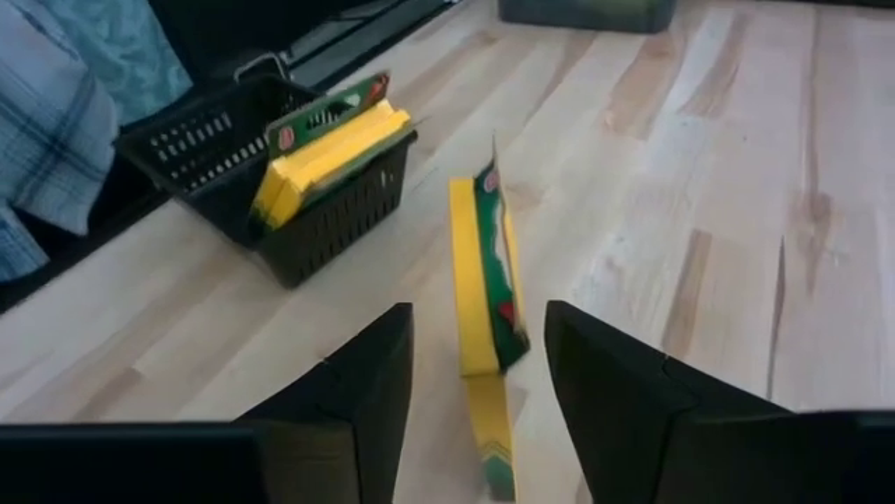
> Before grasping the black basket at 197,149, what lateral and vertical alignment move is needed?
left by 17.8 cm, up by 1.4 cm
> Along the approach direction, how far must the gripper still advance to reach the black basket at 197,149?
about 21.3 cm
